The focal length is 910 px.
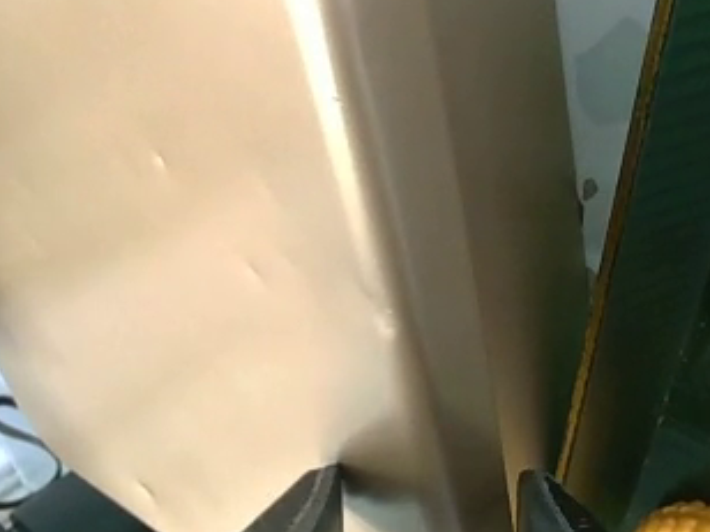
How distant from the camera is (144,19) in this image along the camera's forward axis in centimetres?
12.7

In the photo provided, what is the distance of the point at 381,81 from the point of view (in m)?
0.112

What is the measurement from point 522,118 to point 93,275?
0.299 feet

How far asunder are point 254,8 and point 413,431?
0.061 m

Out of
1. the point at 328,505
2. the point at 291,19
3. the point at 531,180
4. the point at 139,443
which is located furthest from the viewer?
the point at 139,443

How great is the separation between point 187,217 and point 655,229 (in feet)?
0.238

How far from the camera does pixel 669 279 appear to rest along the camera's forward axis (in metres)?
0.149

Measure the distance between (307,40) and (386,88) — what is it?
0.011 metres

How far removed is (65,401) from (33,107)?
0.107 metres

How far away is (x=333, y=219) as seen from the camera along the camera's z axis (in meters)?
0.119

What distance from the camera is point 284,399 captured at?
154mm

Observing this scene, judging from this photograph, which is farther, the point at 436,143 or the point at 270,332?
the point at 270,332

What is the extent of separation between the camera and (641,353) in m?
0.161

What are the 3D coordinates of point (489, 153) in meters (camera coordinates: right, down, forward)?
(0.021, -0.017, 0.140)

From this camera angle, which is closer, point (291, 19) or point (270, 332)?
point (291, 19)

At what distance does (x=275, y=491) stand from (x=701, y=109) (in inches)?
4.17

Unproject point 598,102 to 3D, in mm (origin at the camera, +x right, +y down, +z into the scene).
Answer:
(42, -28, 158)

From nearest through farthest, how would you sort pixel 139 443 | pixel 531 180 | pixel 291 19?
pixel 291 19
pixel 531 180
pixel 139 443

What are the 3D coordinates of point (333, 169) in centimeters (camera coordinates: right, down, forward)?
(-0.2, -1.2, 11.5)

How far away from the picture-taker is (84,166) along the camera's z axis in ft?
0.535

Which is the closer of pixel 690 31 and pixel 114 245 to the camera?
pixel 690 31

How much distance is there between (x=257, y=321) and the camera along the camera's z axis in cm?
14.7

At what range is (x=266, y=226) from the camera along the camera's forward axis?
0.431ft
